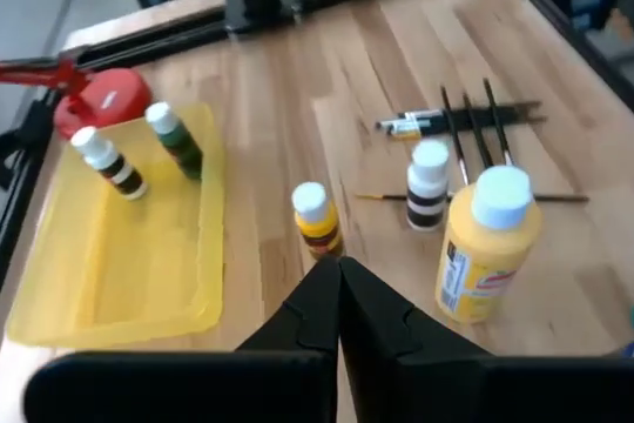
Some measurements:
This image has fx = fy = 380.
(1) With respect to the gripper, is the yellow bottle at (494, 212) located on the left or on the right?
(A) left
(B) right
Solution: B
(2) sideways and vertical correction to aim the gripper at the yellow tray at (121, 286)?
(A) right: 20.9 centimetres, up: 15.8 centimetres
(B) right: 20.9 centimetres, down: 15.8 centimetres
(C) left: 20.9 centimetres, up: 15.8 centimetres
(D) left: 20.9 centimetres, down: 15.8 centimetres
Solution: D
(3) Quick one: depth of the yellow tray at (121, 286)?
(A) 41.2 centimetres
(B) 87.8 centimetres
Solution: A
(4) How far ahead along the tool axis is the yellow bottle at (494, 212) from the TCP?
(A) 8.5 centimetres
(B) 16.4 centimetres
Solution: A
